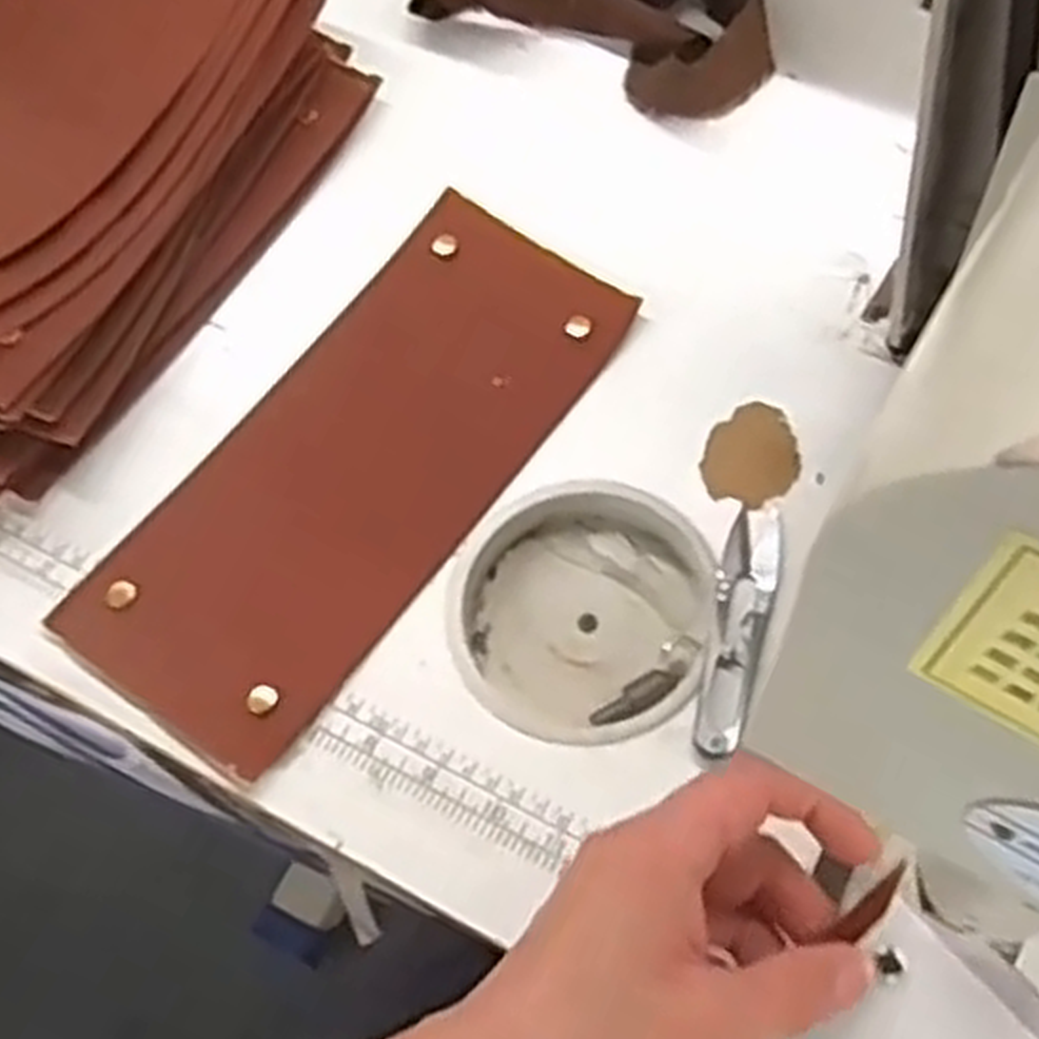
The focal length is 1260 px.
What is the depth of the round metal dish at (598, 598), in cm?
51.4
